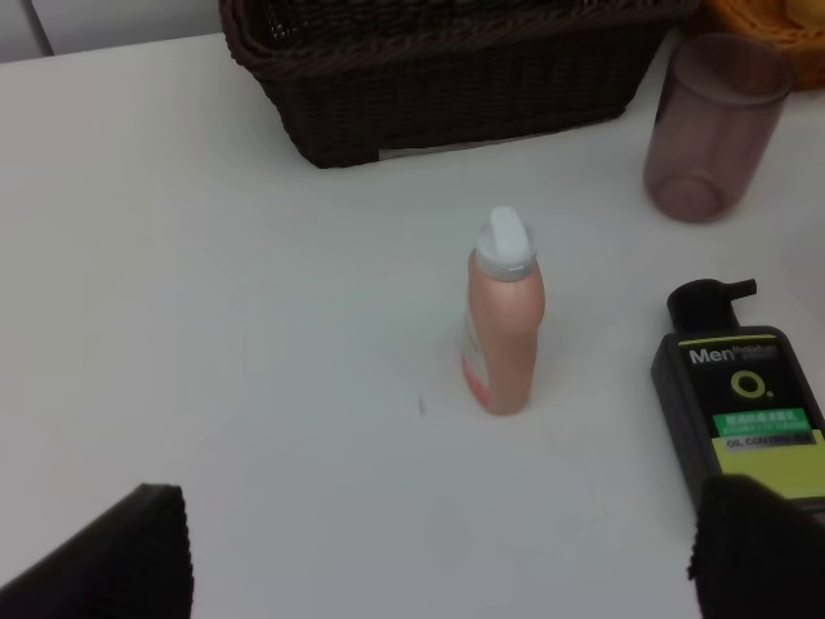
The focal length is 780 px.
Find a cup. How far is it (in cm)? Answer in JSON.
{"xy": [712, 129], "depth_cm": 43.3}
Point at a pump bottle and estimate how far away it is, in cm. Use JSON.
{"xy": [747, 413], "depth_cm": 37.1}
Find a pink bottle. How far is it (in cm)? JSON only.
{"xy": [502, 323], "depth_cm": 35.7}
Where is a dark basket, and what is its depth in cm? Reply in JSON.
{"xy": [450, 78], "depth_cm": 48.5}
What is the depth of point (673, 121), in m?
0.45
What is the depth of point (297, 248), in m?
0.49
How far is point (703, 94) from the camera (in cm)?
42.1
